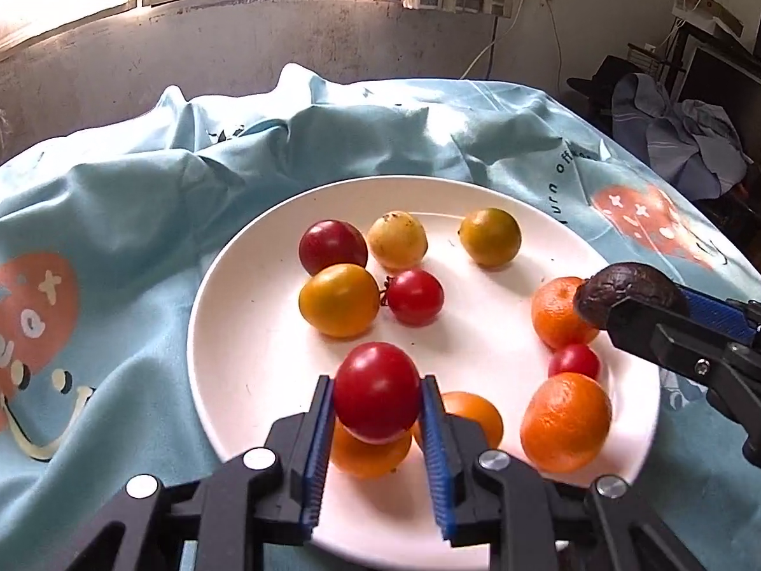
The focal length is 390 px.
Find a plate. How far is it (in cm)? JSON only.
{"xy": [256, 360], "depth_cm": 19.2}
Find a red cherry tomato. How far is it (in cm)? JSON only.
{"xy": [376, 389], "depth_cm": 11.0}
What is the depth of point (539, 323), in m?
0.206
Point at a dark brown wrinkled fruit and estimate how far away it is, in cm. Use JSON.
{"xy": [620, 280], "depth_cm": 12.0}
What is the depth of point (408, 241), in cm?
23.0
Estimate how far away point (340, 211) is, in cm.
26.4
